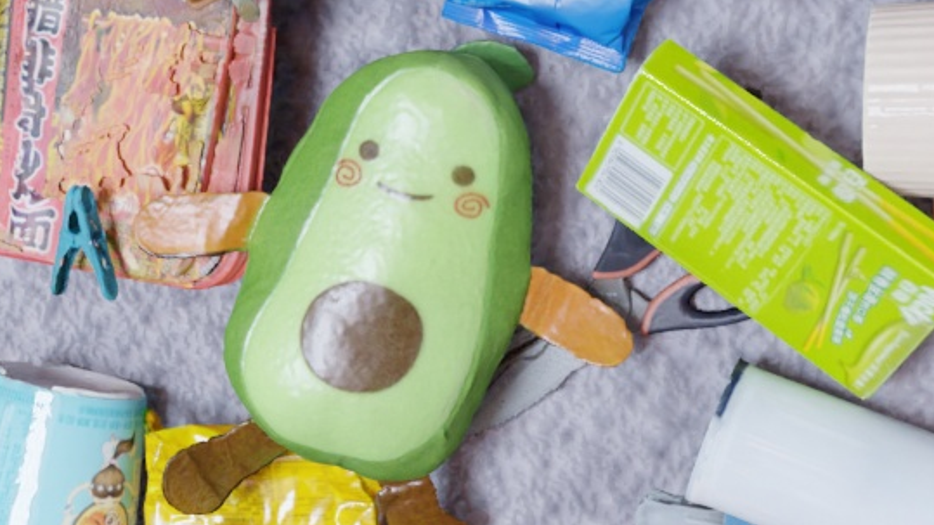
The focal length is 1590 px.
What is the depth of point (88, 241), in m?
0.728
